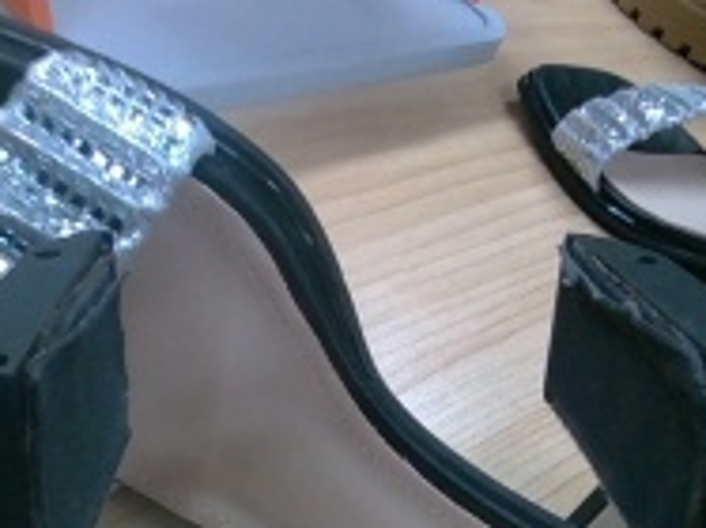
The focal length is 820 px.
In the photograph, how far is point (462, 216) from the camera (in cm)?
31.6

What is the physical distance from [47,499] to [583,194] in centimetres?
30.2

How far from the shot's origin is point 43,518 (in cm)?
7.5

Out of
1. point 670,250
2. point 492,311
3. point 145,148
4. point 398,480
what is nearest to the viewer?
point 145,148

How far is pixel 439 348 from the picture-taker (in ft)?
0.86

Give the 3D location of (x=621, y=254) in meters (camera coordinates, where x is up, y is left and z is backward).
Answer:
(0.001, -0.032, -0.102)

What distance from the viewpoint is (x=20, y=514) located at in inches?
2.93

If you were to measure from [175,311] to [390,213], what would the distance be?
0.16 metres

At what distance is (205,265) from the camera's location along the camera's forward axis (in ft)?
0.47

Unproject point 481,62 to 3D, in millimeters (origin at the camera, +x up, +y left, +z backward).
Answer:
(96, -60, -405)

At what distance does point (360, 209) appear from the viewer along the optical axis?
295 millimetres

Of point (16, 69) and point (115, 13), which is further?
point (115, 13)

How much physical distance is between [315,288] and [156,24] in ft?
0.68

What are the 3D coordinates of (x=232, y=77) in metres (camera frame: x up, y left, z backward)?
(0.069, 0.045, -0.305)

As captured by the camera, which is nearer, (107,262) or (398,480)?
(107,262)

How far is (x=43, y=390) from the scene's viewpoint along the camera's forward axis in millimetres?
74

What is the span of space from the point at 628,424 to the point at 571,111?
295 millimetres

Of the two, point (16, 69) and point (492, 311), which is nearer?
point (16, 69)

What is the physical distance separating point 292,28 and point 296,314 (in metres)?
0.23

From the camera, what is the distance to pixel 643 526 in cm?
9.1

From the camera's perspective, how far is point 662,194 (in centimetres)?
35.1

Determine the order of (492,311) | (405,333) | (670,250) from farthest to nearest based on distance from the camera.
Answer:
(670,250)
(492,311)
(405,333)

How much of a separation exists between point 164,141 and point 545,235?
0.729 ft
